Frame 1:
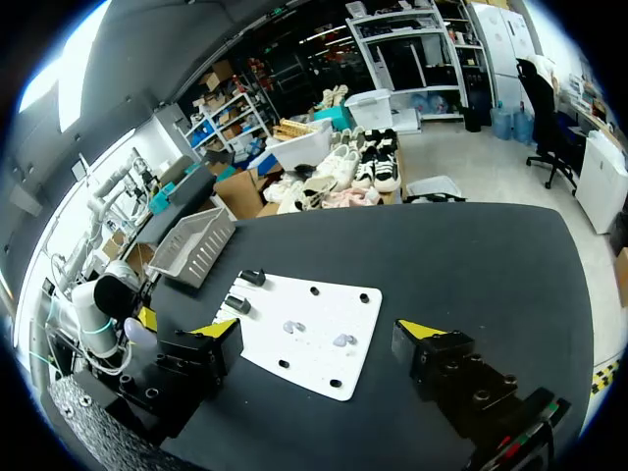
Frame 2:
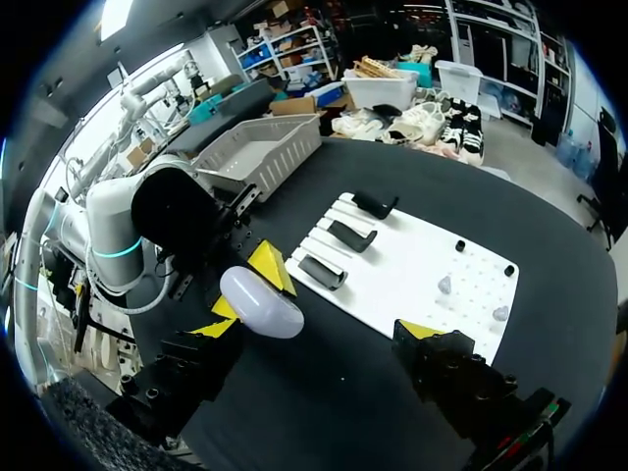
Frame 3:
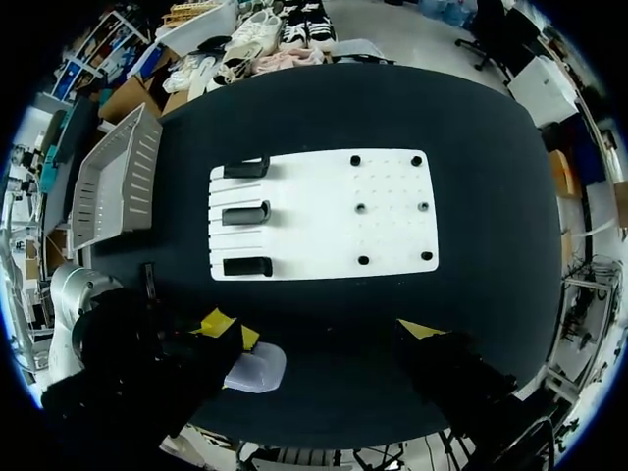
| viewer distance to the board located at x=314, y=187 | 0.243 m |
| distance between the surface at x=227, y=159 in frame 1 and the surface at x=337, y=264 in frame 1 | 3.945 m |
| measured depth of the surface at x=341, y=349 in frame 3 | 0.250 m |
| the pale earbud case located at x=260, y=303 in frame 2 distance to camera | 0.101 m |
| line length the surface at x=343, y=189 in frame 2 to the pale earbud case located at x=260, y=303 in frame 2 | 0.291 m |
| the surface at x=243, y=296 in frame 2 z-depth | 0.103 m |
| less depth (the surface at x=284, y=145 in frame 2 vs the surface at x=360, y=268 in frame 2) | the surface at x=360, y=268 in frame 2 |
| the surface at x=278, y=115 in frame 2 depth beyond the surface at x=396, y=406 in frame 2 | 1.244 m |
